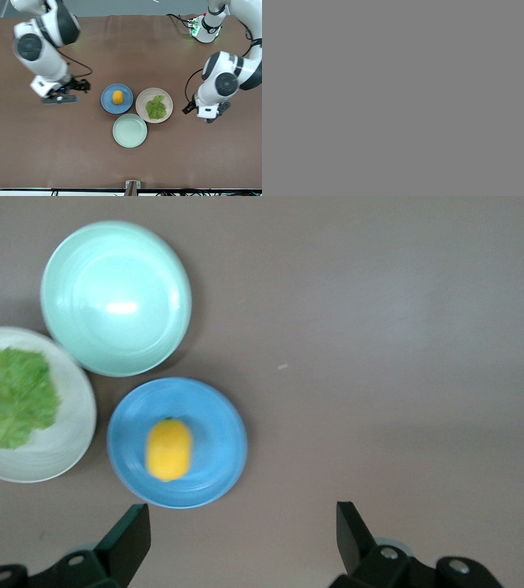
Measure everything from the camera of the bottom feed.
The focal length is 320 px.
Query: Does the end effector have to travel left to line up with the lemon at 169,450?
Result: Yes
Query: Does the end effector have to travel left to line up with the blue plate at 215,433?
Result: Yes
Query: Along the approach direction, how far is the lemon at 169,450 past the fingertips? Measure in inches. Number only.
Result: 10
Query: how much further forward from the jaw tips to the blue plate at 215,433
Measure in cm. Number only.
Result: 30
